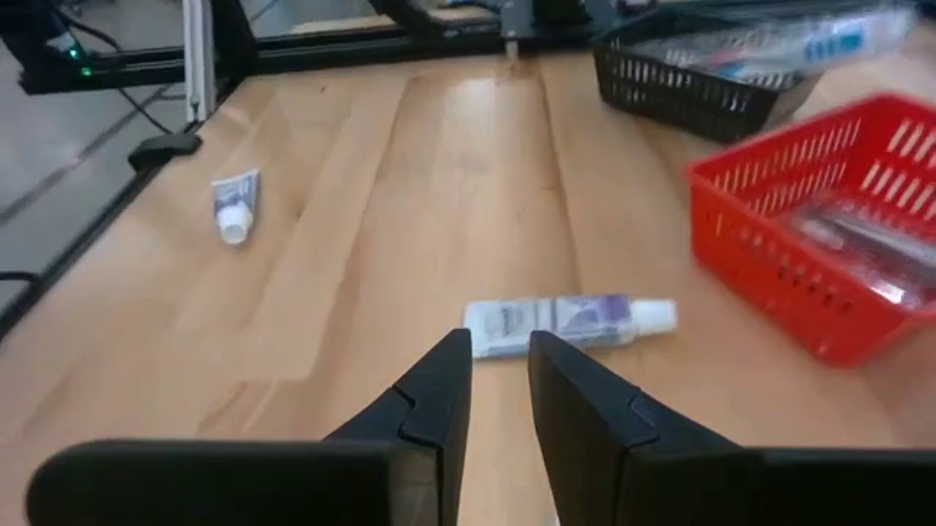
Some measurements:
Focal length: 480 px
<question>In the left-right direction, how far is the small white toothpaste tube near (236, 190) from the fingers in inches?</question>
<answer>6.8 inches left</answer>
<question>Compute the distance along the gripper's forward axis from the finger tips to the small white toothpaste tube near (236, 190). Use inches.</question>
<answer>9.4 inches</answer>
